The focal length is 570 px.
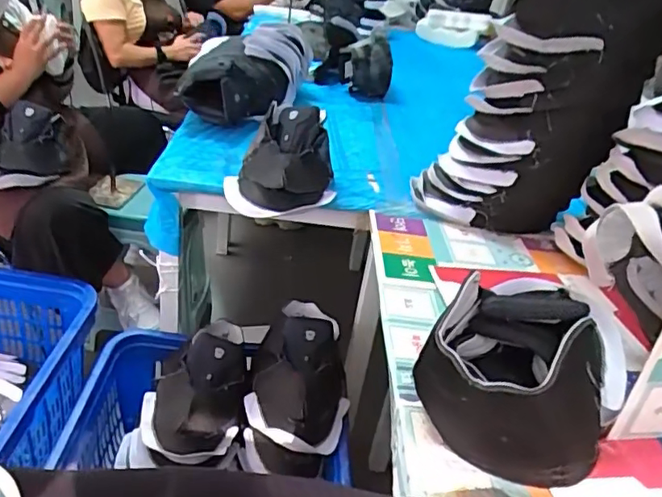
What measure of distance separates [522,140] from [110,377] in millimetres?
909

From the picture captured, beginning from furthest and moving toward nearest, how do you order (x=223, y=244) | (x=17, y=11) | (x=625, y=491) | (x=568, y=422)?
(x=223, y=244) > (x=17, y=11) > (x=625, y=491) > (x=568, y=422)

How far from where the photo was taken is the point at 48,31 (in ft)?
4.17

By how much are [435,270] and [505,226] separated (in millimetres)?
255

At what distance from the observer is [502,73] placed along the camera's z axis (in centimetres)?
104.1

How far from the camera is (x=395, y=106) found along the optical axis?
1835mm

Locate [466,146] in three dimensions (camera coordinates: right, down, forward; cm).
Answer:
(24.5, -18.5, 105.2)

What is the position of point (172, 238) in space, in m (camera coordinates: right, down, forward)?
(-0.312, -0.020, 1.094)

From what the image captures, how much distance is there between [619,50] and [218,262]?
64.25 inches

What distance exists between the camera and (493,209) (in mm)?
1039

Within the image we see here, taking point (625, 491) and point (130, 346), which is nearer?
point (625, 491)

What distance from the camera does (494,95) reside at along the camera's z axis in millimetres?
1006

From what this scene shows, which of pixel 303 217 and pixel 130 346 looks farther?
pixel 130 346

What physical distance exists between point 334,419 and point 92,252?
0.63m

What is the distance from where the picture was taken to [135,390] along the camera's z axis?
1.13 meters

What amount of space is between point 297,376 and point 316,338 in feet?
0.28

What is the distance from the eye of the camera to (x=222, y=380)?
1048 mm

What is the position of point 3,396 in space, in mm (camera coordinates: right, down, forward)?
(-763, 345, 1272)

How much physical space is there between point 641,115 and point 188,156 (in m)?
0.80

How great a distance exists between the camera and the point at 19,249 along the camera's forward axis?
50.29 inches

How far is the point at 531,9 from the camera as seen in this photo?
0.93 m

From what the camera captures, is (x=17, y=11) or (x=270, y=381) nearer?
(x=270, y=381)

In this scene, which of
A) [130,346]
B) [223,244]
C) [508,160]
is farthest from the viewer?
[223,244]
